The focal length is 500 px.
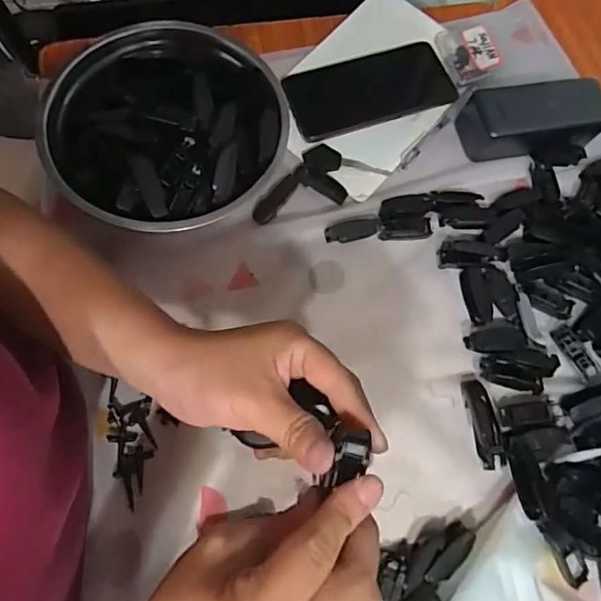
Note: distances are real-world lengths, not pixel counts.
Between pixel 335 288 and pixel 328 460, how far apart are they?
0.717ft

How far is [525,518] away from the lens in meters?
0.392

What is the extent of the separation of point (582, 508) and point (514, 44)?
448 millimetres

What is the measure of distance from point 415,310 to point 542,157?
0.205 meters

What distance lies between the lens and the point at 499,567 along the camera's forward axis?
0.376 m

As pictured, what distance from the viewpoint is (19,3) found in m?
1.112

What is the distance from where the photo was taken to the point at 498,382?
16.60 inches

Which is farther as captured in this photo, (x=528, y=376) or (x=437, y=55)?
(x=437, y=55)

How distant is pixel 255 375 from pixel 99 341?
95 millimetres

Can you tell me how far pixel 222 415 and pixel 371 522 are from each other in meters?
0.087

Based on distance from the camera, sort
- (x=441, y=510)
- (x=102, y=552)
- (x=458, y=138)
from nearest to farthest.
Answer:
(x=102, y=552), (x=441, y=510), (x=458, y=138)

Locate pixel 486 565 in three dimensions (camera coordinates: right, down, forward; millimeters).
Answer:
(127, 178, 376)

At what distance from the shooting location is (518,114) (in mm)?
439

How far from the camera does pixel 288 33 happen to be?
50.7cm

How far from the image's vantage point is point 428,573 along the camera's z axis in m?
0.381

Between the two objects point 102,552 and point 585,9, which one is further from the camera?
point 585,9

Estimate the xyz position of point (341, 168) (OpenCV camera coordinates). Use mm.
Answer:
(38, -129, 464)

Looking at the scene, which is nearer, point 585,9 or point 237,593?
point 237,593

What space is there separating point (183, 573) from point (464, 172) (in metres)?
0.401

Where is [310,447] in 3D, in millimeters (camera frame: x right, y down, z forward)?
(4, 66, 243)

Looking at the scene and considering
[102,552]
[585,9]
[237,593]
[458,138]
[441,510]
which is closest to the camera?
[237,593]

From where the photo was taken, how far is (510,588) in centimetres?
37.3

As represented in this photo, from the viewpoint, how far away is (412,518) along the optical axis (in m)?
0.403
